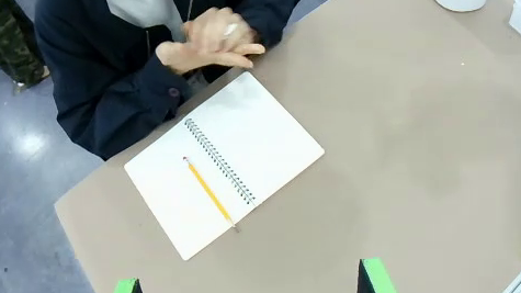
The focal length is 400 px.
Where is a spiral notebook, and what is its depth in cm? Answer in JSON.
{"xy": [248, 147], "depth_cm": 64.9}
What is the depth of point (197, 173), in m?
0.654
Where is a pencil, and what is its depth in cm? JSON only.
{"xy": [223, 211], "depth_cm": 62.1}
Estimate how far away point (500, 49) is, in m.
0.592
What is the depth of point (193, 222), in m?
0.626
